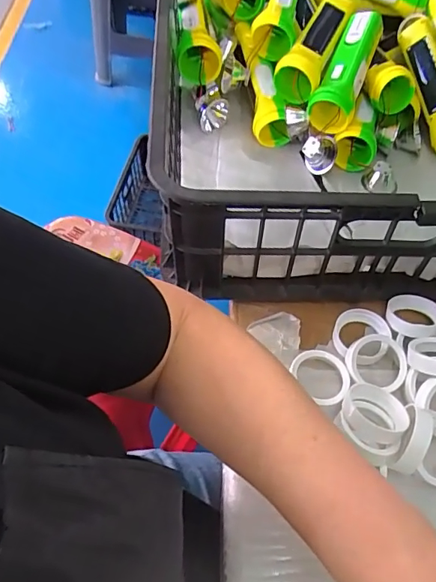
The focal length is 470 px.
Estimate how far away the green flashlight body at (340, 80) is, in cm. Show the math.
Edges: (365, 10), (322, 132)
Real span ≈ 14.5 cm
Apparent span = √((365 − 322)² + (132 − 10)²) = 129 px
Distance from the camera = focal length × real span ÷ apparent span = 470 × 14.5 ÷ 129 = 52.8 cm
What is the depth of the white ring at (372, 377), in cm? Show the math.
Edges: (345, 362), (407, 362)
Real span ≈ 5.5 cm
Apparent span = 407 − 345 = 62 px
Distance from the camera = focal length × real span ÷ apparent span = 470 × 5.5 ÷ 62 = 41.7 cm
